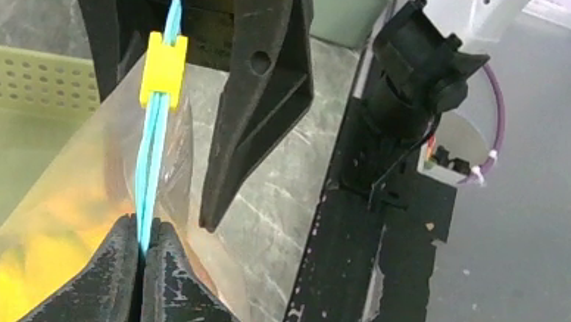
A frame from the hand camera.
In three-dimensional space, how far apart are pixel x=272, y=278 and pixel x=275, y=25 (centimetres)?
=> ~37 centimetres
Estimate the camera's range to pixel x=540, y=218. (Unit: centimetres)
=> ~68 centimetres
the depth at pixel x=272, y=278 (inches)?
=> ~22 inches
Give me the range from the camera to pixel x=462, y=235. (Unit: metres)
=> ~0.64 metres
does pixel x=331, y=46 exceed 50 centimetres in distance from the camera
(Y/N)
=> Y
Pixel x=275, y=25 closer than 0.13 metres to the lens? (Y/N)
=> N
